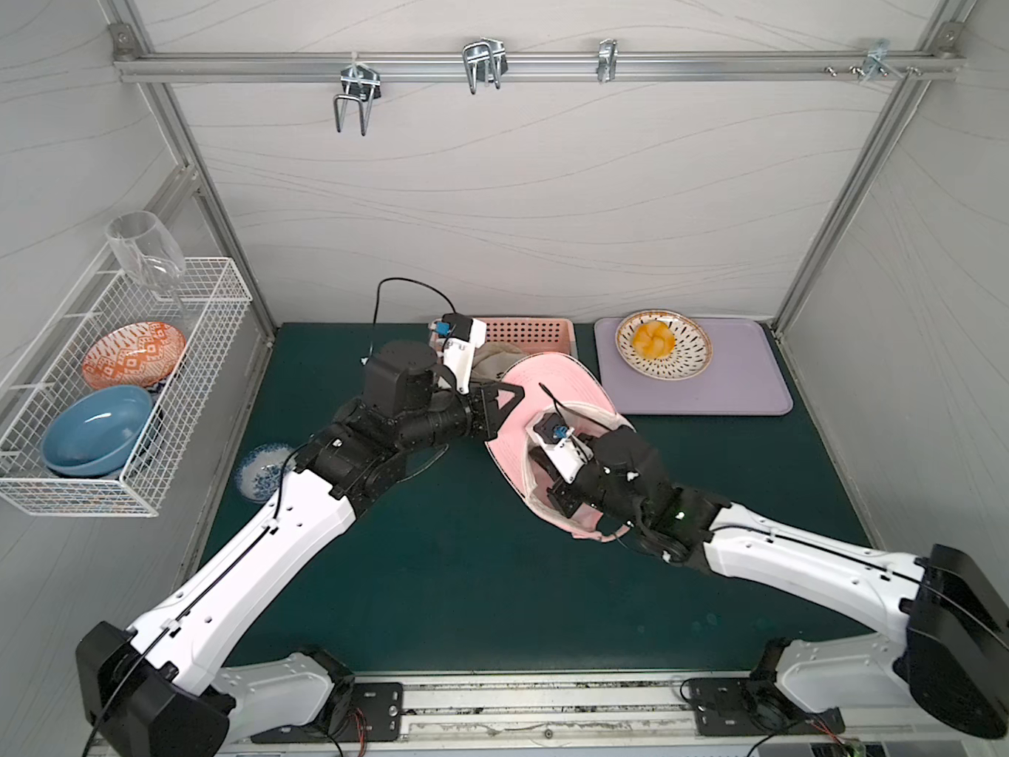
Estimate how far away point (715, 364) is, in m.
1.130
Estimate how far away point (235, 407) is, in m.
1.138
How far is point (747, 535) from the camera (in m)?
0.546
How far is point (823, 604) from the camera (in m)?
0.509
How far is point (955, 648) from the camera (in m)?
0.414
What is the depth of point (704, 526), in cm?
57.5
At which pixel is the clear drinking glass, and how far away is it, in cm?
(163, 265), 69.8 cm
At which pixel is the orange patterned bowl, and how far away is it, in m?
(155, 348), 0.732 m
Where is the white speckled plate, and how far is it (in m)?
(690, 357), 1.164 m
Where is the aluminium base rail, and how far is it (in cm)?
(454, 714), 76.0 cm
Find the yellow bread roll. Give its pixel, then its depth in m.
(653, 339), 1.167 m
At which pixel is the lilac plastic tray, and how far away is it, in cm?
(744, 374), 113.5 cm
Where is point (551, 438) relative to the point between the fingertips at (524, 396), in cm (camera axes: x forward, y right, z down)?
-4.1, 3.1, 4.9
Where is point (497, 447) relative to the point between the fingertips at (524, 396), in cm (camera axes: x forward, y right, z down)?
-2.6, -3.5, 6.2
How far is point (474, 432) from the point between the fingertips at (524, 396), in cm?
10.1
